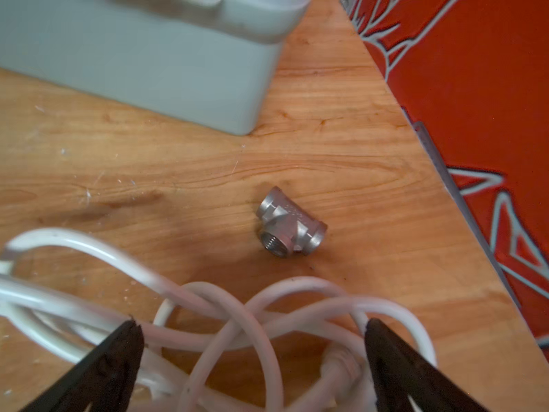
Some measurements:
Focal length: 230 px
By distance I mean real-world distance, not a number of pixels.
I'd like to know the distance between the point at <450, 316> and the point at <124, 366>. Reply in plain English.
Roughly 21.0 cm.

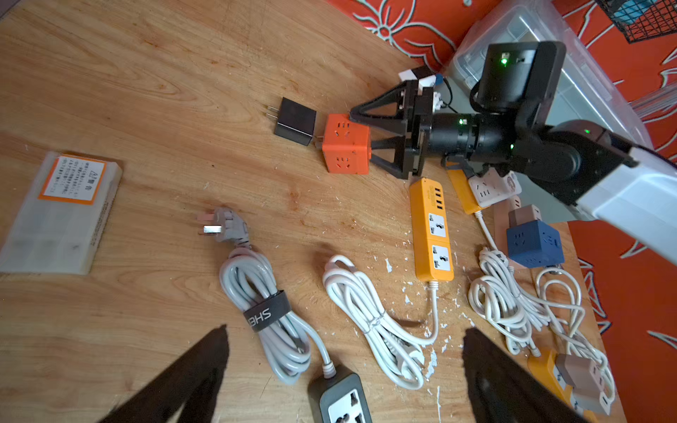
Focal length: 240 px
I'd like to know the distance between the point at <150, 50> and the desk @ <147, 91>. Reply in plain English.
Roughly 5.7 cm.

